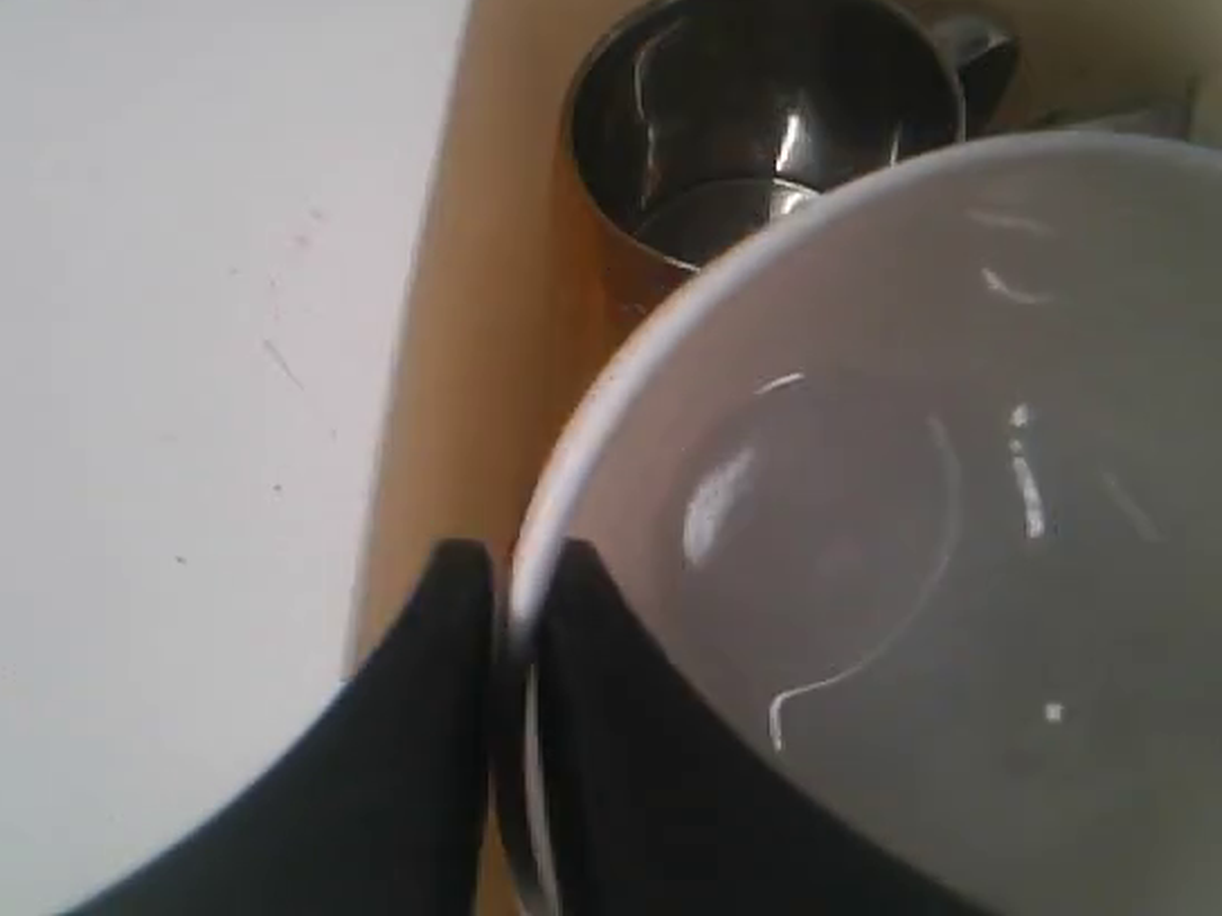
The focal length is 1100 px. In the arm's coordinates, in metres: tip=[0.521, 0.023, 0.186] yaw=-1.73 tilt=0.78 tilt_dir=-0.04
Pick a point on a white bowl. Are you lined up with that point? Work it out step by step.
White bowl: pixel (894, 476)
Where the gripper would land if it went straight down: (513, 621)
Offset right in the picture: about 0.048 m
Offset up in the picture: about 0.023 m
Picture right, in the arm's axes = (cos(yaw), sin(yaw)) = (cos(-1.73), sin(-1.73)) = (-0.159, -0.987)
Picture up, in the arm's axes = (-sin(yaw), cos(yaw)) = (0.987, -0.159)
Move = offset right * picture right + offset up * picture up = 0.048 * (-0.159, -0.987) + 0.023 * (0.987, -0.159) = (0.015, -0.051) m
Target = tip + move = (0.521, 0.023) + (0.015, -0.051) = (0.536, -0.028) m
Distance to move = sqrt(0.015^2 + (-0.051)^2) = 0.053 m
Lined up (within 0.02 m)? 0.053 >= 0.02, so no
